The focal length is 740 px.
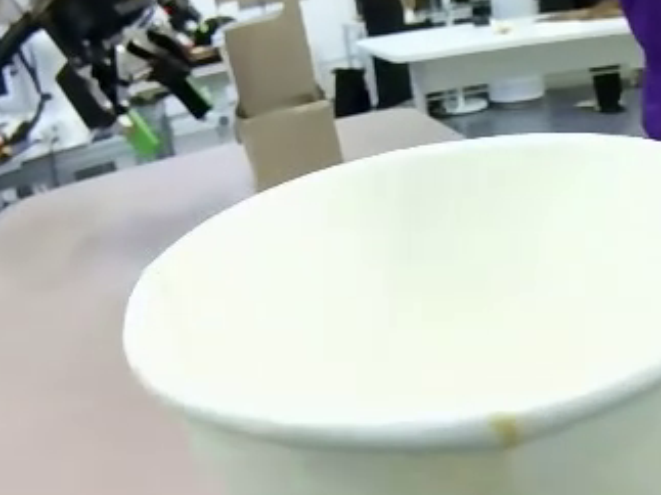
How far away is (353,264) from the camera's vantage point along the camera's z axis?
13.6cm

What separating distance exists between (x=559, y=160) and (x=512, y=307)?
0.030 metres

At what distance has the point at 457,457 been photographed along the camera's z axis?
63 mm

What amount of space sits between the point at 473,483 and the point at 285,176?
0.633 metres

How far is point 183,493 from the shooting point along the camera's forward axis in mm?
324

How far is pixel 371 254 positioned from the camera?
13.7 cm

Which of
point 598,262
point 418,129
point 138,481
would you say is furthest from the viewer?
point 418,129

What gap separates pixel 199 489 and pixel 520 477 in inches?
11.20

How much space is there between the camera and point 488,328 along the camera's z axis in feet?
0.454

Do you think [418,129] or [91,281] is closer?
[91,281]

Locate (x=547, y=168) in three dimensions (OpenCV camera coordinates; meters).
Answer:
(0.038, -0.014, 0.127)

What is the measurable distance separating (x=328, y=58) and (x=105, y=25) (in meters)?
5.825

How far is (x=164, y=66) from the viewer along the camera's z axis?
668mm

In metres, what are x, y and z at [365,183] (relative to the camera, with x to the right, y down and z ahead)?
(0.006, -0.012, 0.135)

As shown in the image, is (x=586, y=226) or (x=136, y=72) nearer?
(x=586, y=226)

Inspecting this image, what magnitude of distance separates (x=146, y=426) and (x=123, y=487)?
0.175 ft

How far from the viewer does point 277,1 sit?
713mm

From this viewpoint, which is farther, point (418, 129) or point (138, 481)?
point (418, 129)

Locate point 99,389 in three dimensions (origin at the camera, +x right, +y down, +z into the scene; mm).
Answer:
(-142, 84, 433)

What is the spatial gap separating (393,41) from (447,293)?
78.72 inches

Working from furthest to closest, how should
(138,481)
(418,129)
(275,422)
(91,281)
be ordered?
(418,129), (91,281), (138,481), (275,422)

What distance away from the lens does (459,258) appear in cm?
13.8

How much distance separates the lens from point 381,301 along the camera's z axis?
13.8 cm
